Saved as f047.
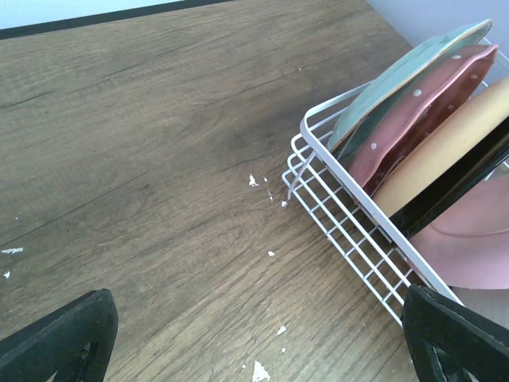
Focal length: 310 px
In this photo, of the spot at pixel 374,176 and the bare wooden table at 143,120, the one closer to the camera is the spot at pixel 374,176.
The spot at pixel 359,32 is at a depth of 23.2 inches.
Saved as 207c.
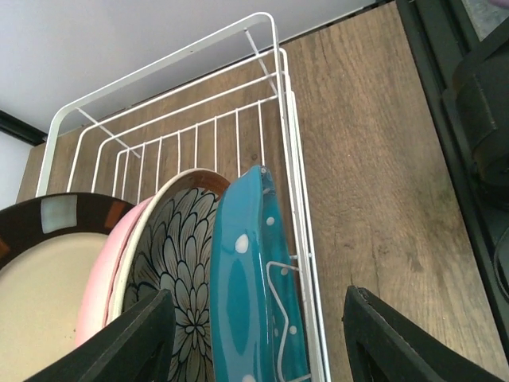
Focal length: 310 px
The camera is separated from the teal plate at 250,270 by 4.6 inches.
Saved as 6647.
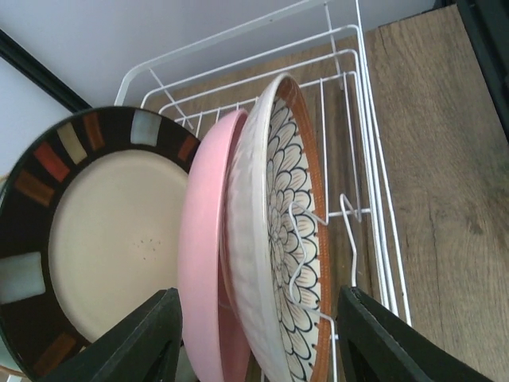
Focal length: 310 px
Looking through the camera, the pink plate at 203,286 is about 5.3 inches away.
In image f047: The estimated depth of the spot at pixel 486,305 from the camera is 15.3 inches.
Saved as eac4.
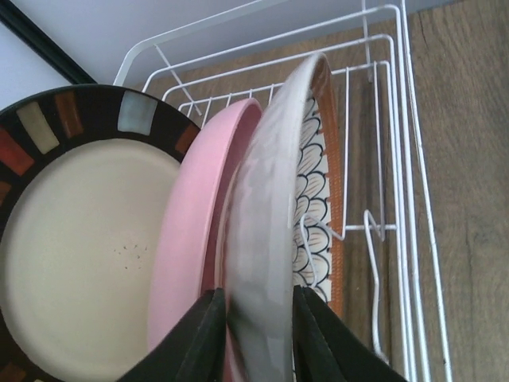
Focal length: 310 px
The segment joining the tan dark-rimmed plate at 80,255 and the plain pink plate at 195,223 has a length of 4.6 inches.
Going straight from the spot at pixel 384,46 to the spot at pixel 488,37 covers 4.0 inches.
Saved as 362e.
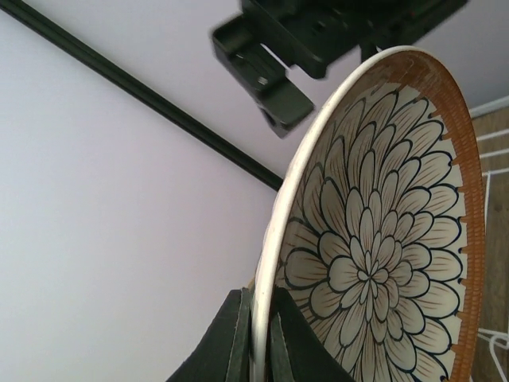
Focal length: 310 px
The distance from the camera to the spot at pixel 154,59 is 26.0 inches.
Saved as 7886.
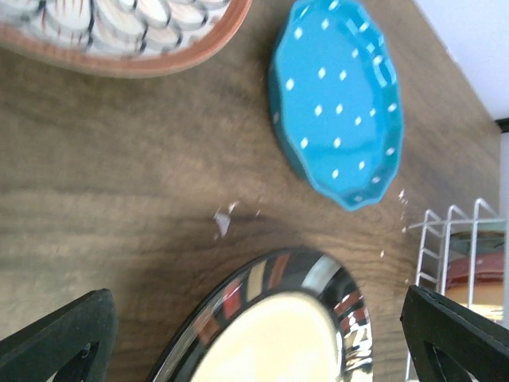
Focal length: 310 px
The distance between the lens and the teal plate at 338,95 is 11.8 inches.
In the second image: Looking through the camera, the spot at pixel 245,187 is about 5.8 inches away.
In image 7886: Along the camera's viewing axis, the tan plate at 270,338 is 8.4 inches out.
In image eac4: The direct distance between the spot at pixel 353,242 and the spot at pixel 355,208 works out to 1.3 inches.
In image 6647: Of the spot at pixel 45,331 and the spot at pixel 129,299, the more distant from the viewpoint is the spot at pixel 129,299.
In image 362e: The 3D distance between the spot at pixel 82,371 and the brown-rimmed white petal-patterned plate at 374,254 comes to 23.5 inches.
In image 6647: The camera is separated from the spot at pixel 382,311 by 2.9 inches.
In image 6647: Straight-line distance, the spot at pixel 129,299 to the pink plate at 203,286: 4.7 inches.
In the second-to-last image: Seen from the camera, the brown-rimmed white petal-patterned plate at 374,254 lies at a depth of 7.1 inches.
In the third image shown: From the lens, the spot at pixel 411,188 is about 12.2 inches away.
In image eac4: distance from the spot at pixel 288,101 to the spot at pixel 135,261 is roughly 6.5 inches
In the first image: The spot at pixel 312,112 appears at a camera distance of 10.7 inches.
